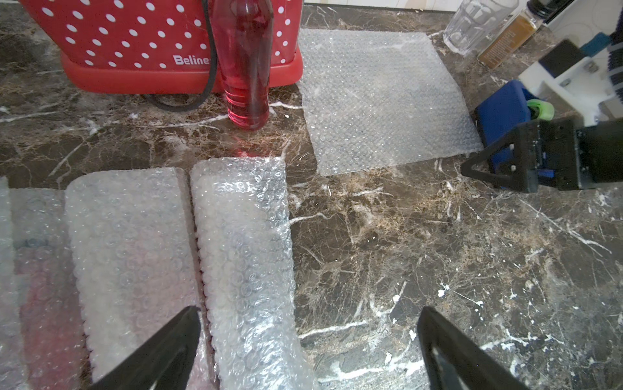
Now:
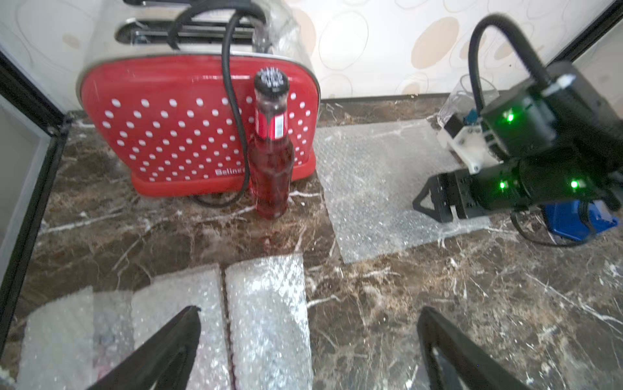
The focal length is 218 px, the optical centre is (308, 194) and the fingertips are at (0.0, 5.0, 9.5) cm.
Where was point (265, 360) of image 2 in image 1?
[239, 264]
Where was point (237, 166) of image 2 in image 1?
[202, 53]
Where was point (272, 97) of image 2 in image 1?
out of view
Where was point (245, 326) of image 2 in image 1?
[214, 229]
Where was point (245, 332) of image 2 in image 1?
[214, 236]
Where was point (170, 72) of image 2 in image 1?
out of view
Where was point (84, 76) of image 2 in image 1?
out of view
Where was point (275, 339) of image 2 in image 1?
[251, 243]
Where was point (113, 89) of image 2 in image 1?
out of view
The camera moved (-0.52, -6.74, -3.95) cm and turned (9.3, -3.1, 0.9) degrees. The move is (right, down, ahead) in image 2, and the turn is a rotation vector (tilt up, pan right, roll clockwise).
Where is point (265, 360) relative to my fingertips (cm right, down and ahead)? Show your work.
Match in image 1: (239, 264)
Lens distortion: small, but non-square pixels can throw off triangulation
Depth by eye ~ 21.6 cm
Right of the camera ~ -4.3 cm
Down from the camera ~ 15.4 cm
Offset = (right, down, depth) - fingertips = (-4.3, 15.4, 21.6) - (0.0, 5.0, 9.5) = (-4.3, 10.4, 12.1) cm
Between the fingers? no
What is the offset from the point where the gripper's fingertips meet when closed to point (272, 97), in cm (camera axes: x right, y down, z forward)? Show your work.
Match in image 1: out of view, so can't triangulate
Depth by eye ~ 17.0 cm
Right of the camera ~ -2.8 cm
Down from the camera ~ -7.1 cm
Offset = (right, down, depth) - fingertips = (-2.8, -7.1, 17.0) - (0.0, 5.0, 9.5) = (-2.8, -12.1, 7.5) cm
Between the fingers? no
